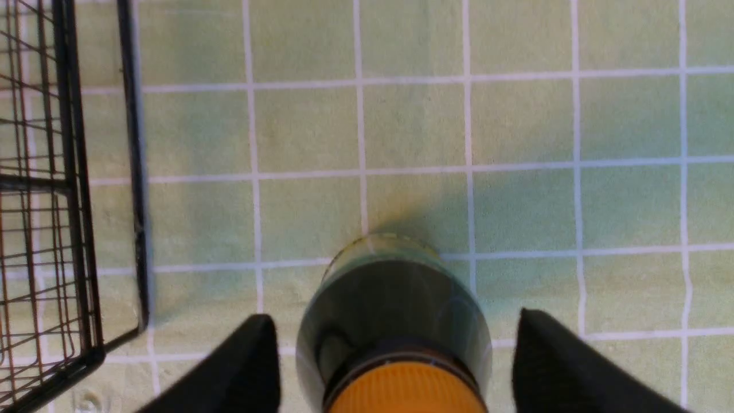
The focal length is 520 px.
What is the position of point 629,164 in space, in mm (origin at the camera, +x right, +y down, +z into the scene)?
(115, -23, 239)

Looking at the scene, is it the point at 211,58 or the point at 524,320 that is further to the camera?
the point at 211,58

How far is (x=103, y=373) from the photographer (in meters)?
0.240

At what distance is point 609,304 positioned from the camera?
0.792ft

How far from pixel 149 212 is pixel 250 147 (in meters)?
0.054

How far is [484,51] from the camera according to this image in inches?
9.30

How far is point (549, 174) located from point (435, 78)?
0.223 ft

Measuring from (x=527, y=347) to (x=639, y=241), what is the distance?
0.162m

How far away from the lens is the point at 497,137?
9.36 inches

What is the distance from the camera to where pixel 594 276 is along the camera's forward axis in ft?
0.790

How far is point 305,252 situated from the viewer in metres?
0.239

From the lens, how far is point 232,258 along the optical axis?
0.782 feet

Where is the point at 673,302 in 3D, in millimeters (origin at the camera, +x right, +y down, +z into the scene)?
(137, 40, 242)

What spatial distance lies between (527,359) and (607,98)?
17.2cm

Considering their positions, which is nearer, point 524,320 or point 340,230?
point 524,320

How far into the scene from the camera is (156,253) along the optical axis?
0.238 meters

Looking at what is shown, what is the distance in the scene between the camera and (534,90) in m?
0.237

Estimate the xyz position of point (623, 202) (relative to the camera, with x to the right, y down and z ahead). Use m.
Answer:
(0.113, -0.006, 0.240)

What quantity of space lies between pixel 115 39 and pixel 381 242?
5.87 inches

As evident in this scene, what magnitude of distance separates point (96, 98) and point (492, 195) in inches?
7.23
